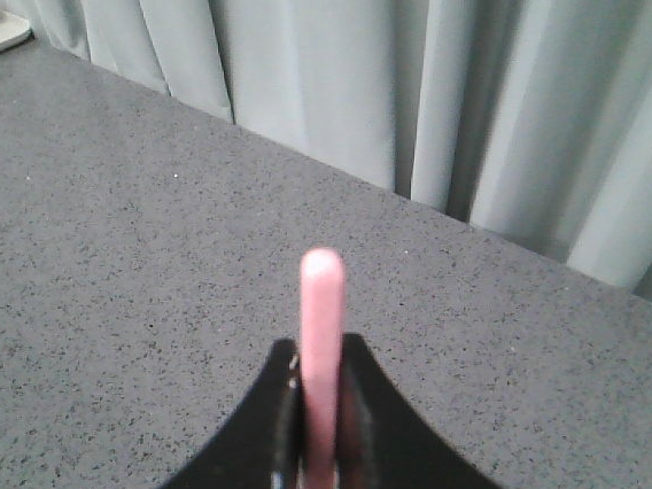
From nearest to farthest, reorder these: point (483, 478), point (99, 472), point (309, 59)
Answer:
point (483, 478) < point (99, 472) < point (309, 59)

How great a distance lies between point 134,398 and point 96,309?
0.286 feet

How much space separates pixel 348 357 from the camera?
102 mm

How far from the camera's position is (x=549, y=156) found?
1.483 feet

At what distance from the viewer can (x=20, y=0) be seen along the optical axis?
2.347 feet

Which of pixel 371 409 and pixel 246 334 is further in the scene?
pixel 246 334

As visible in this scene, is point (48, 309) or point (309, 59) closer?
point (48, 309)

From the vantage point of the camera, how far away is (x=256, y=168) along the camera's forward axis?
55.2 centimetres

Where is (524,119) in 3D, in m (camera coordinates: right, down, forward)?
(0.149, -0.094, 0.428)

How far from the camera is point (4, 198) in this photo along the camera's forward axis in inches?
20.25

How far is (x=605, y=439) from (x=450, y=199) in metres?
0.242

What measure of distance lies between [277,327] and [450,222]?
0.187 m

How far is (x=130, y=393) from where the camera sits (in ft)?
1.243

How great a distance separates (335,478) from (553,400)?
0.311m

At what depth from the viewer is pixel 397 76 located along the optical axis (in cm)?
47.5

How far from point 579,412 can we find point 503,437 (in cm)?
5.6

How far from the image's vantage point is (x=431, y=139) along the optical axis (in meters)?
0.480

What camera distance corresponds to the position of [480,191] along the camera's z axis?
1.635 feet

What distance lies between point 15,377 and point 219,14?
1.191ft

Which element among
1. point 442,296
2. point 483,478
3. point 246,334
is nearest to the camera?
point 483,478

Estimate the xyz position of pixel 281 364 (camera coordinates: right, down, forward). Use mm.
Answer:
(-8, 21, 100)

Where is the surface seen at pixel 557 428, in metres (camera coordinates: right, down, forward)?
(0.147, 0.117, 0.369)

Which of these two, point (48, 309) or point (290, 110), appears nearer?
point (48, 309)
